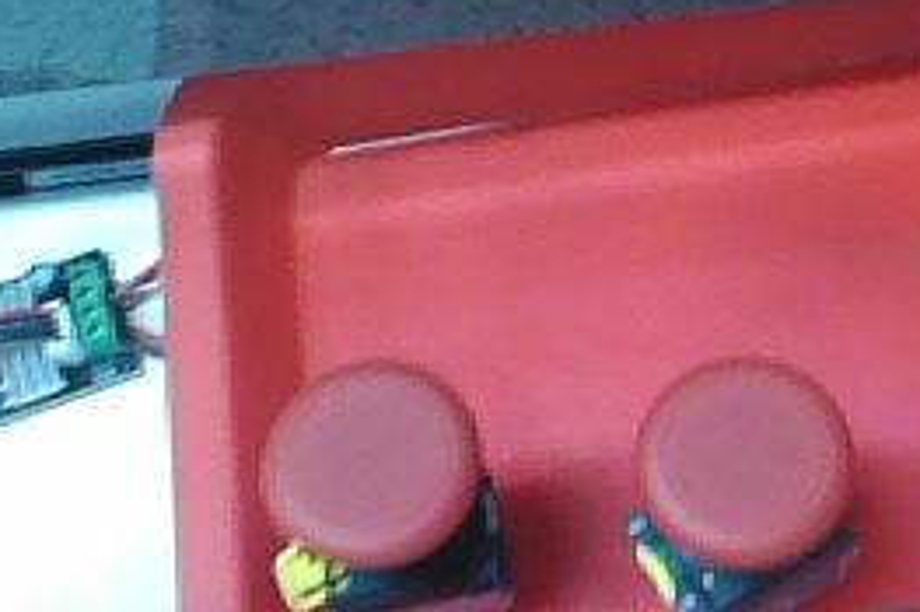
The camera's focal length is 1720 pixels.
The red button seen at <369, 473> is approximately 37 millimetres in width.
Looking at the red button seen at <369, 473> and the small circuit board, what sits nearer the lens is the red button.
